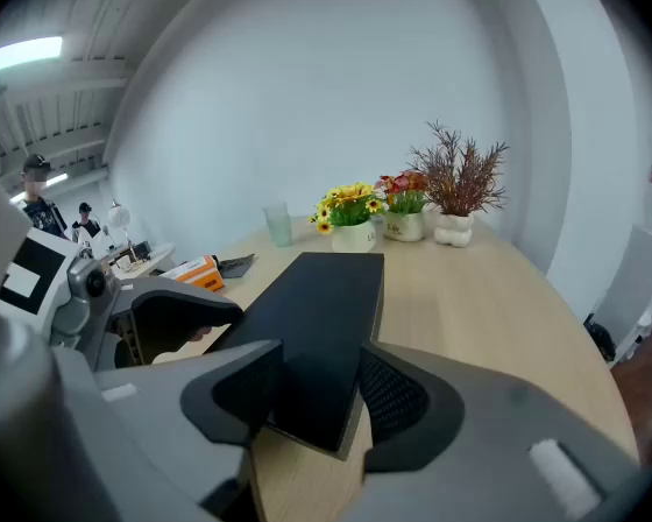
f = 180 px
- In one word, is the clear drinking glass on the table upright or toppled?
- Upright
- From the camera's viewpoint, is the box seen at (319, 300) closer in than the point at (174, 171)? Yes or no?
- Yes
- The point at (411, 125) closer than 0.9 m to the lens? Yes or no?
- Yes
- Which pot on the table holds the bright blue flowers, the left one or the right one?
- Neither; no flowers there are blue.
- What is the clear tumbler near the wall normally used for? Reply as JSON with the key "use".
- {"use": "holding drinks"}
- Estimate the real-world distance between the point at (178, 256) and the box seen at (319, 300). No need to be exact.
- About 2.40 m apart.
